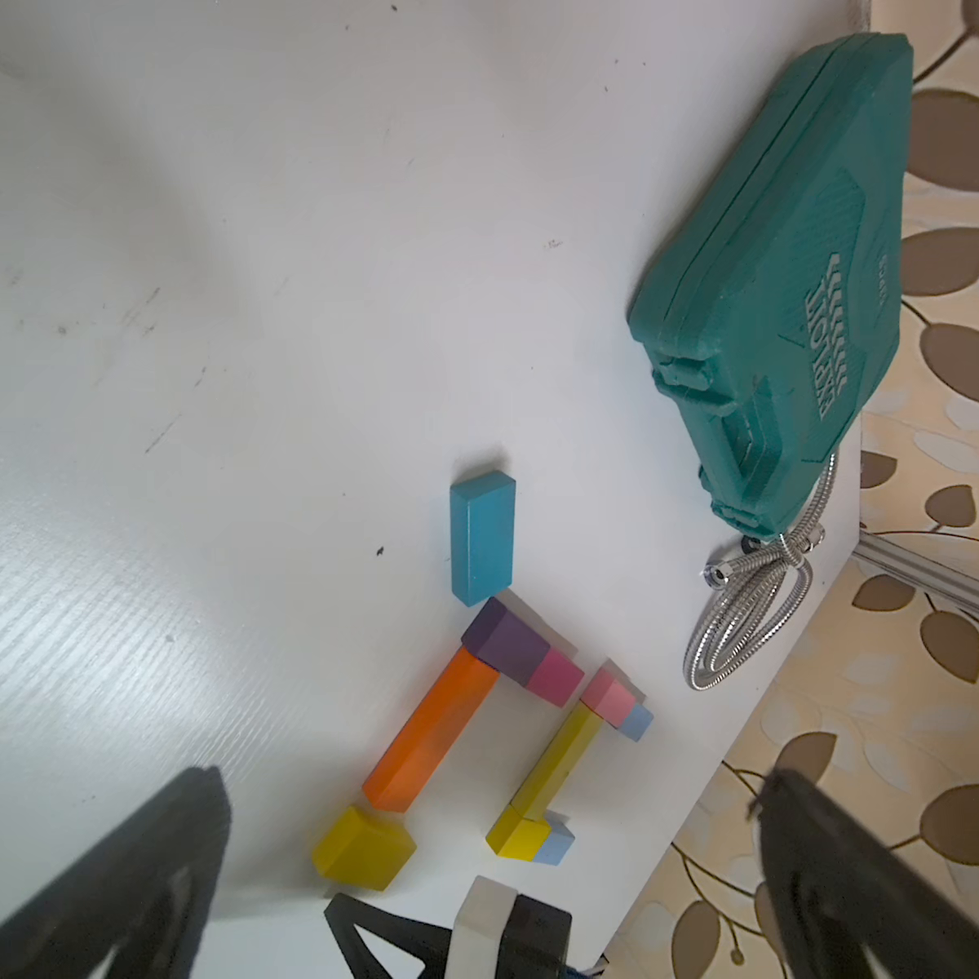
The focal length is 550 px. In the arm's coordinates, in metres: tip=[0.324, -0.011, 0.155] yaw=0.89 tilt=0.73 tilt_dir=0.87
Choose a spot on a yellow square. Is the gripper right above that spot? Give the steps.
Yellow square: at (365, 846)
Going straight down, the gripper lands at: (219, 494)
Offset right in the picture ≈ 0.025 m
Offset up in the picture ≈ -0.206 m
Picture right, in the arm's axes = (cos(yaw), sin(yaw)) = (cos(0.89), sin(0.89)) = (0.629, 0.777)
Picture up, in the arm's axes = (-sin(yaw), cos(yaw)) = (-0.777, 0.629)
Move = offset right × picture right + offset up × picture up = 0.025 × (0.629, 0.777) + (-0.206) × (-0.777, 0.629) = (0.176, -0.110) m
New position = tip + move = (0.324, -0.011) + (0.176, -0.110) = (0.500, -0.121) m
Length of the move = √(0.176² + (-0.110)²) = 0.208 m
Lined up (within 0.02 m)? 0.208 ≥ 0.02, so no
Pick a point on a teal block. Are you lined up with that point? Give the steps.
Teal block: at (480, 540)
Going straight down, the gripper lands at: (219, 494)
Offset right in the picture ≈ 0.102 m
Offset up in the picture ≈ -0.053 m
Picture right, in the arm's axes = (cos(yaw), sin(yaw)) = (cos(0.89), sin(0.89)) = (0.629, 0.777)
Picture up, in the arm's axes = (-sin(yaw), cos(yaw)) = (-0.777, 0.629)
Move = offset right × picture right + offset up × picture up = 0.102 × (0.629, 0.777) + (-0.053) × (-0.777, 0.629) = (0.105, 0.046) m
New position = tip + move = (0.324, -0.011) + (0.105, 0.046) = (0.429, 0.035) m
Length of the move = √(0.105² + 0.046²) = 0.115 m
Lined up (within 0.02 m)? 0.115 ≥ 0.02, so no
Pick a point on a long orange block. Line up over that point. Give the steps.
Long orange block: at (431, 736)
Going straight down, the gripper lands at: (219, 494)
Offset right in the picture ≈ 0.070 m
Offset up in the picture ≈ -0.160 m
Picture right, in the arm's axes = (cos(yaw), sin(yaw)) = (cos(0.89), sin(0.89)) = (0.629, 0.777)
Picture up, in the arm's axes = (-sin(yaw), cos(yaw)) = (-0.777, 0.629)
Move = offset right × picture right + offset up × picture up = 0.070 × (0.629, 0.777) + (-0.160) × (-0.777, 0.629) = (0.168, -0.046) m
New position = tip + move = (0.324, -0.011) + (0.168, -0.046) = (0.492, -0.057) m
Length of the move = √(0.168² + (-0.046)²) = 0.174 m
Already lined up (within 0.02 m)? 0.174 ≥ 0.02, so no
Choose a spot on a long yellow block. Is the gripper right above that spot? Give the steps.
Long yellow block: at (553, 764)
Going straight down, the gripper lands at: (219, 494)
Offset right in the picture ≈ 0.173 m
Offset up in the picture ≈ -0.271 m
Picture right, in the arm's axes = (cos(yaw), sin(yaw)) = (cos(0.89), sin(0.89)) = (0.629, 0.777)
Picture up, in the arm's axes = (-sin(yaw), cos(yaw)) = (-0.777, 0.629)
Move = offset right × picture right + offset up × picture up = 0.173 × (0.629, 0.777) + (-0.271) × (-0.777, 0.629) = (0.319, -0.036) m
New position = tip + move = (0.324, -0.011) + (0.319, -0.036) = (0.643, -0.047) m
Length of the move = √(0.319² + (-0.036)²) = 0.321 m
Lined up (within 0.02 m)? 0.321 ≥ 0.02, so no
